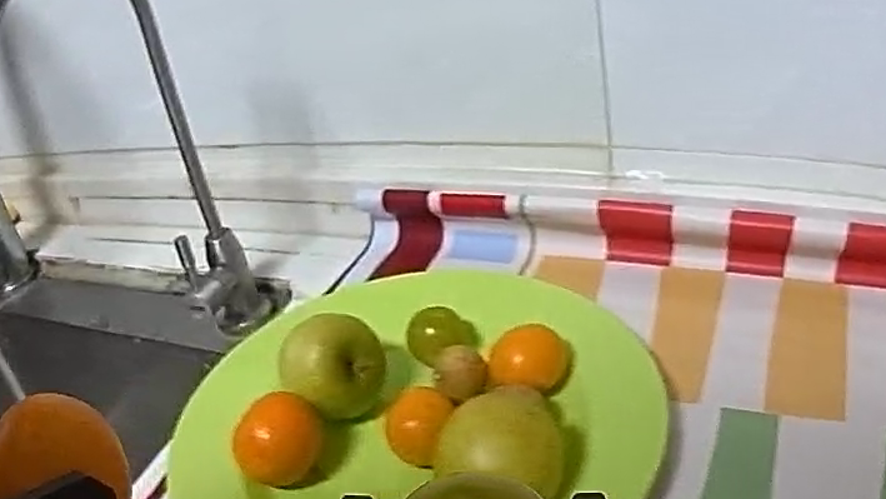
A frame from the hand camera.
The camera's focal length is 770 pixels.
If objects are stored in an array ordered by image column, with index 0 at the left, which gets index 0: the large orange located at 275,440 or the green tomato located at 435,327?
the large orange

Would turning the camera right swing it away from or toward the large orange located at 275,440?
away from

